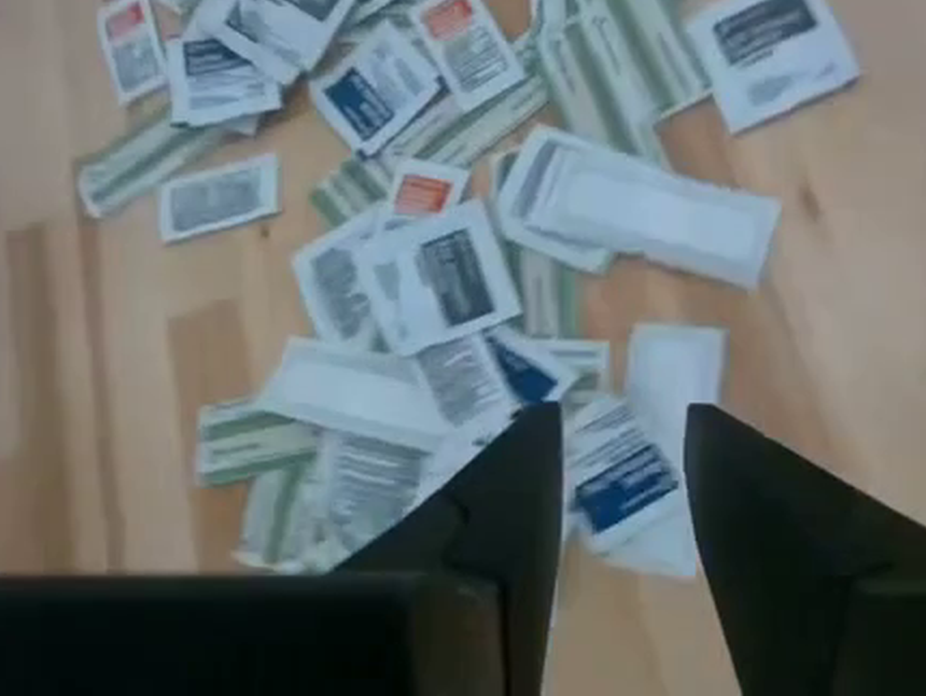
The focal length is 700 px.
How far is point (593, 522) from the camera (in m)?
0.251
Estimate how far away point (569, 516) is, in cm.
25.2
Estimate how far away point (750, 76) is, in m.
0.273
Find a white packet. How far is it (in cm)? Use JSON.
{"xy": [431, 266], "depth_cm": 27.9}
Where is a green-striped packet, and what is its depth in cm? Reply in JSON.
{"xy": [253, 440], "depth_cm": 28.9}
